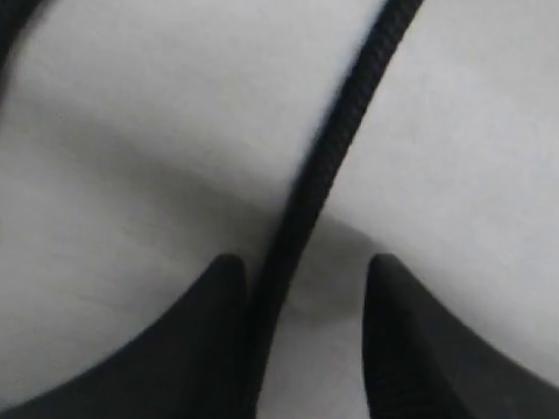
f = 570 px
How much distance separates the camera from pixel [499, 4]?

121 millimetres

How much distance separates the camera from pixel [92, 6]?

111 millimetres

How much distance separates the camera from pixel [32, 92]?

114 millimetres

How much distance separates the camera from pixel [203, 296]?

97 millimetres

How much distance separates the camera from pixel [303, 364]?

136 millimetres

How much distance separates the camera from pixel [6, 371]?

128 millimetres

